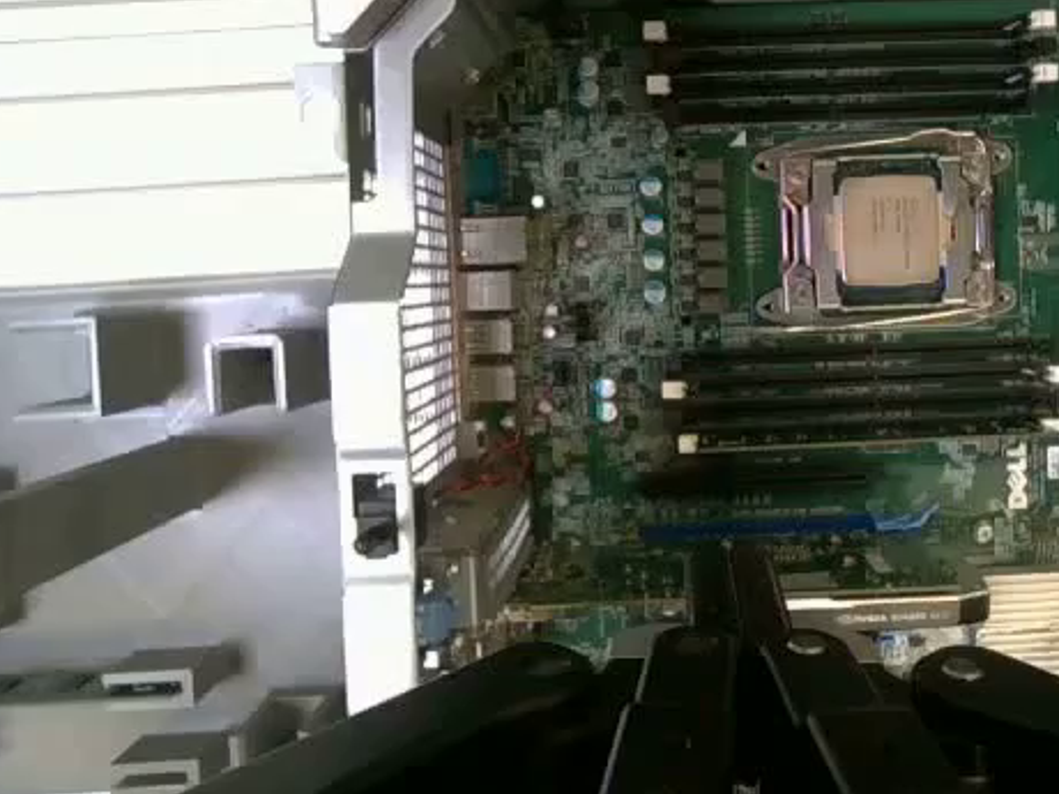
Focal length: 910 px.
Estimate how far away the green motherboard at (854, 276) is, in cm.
34.2
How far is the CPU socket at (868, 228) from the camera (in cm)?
35.2
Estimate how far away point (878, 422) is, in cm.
35.5
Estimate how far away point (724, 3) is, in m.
0.356
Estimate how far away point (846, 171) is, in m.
0.352
